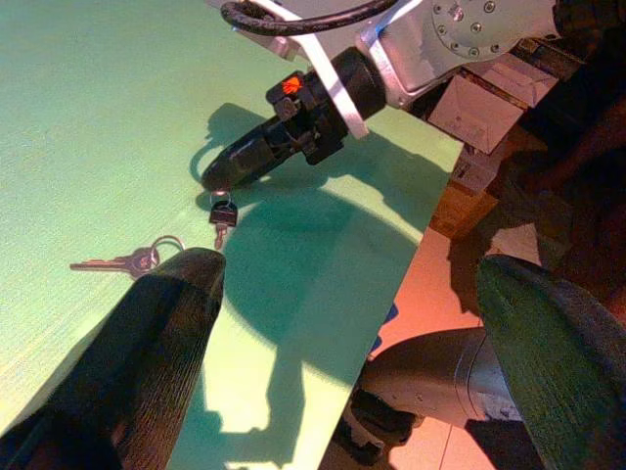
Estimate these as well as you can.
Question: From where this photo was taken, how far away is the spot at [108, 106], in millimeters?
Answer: Approximately 324 millimeters.

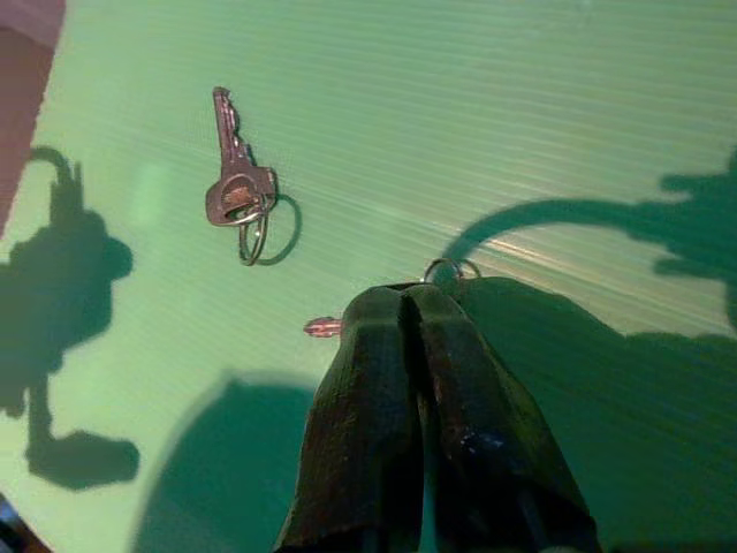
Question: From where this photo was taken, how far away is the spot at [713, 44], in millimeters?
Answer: Approximately 91 millimeters.

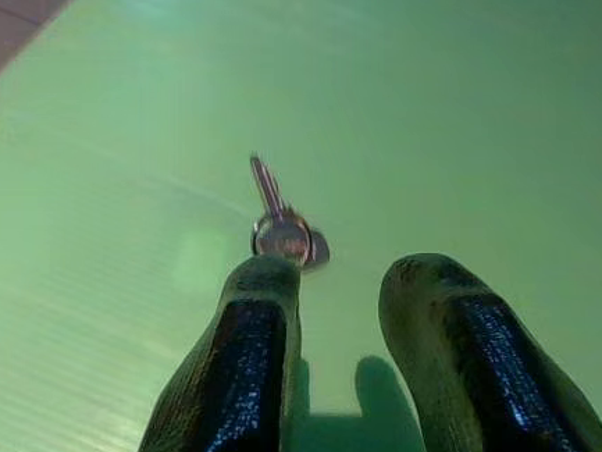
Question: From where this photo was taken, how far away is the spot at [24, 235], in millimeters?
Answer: Approximately 174 millimeters.

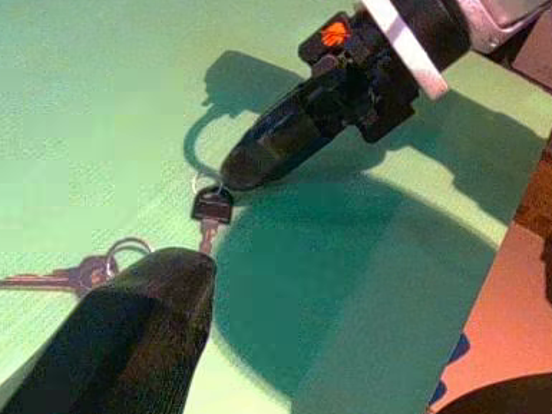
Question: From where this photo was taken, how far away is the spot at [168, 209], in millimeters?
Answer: Approximately 296 millimeters.

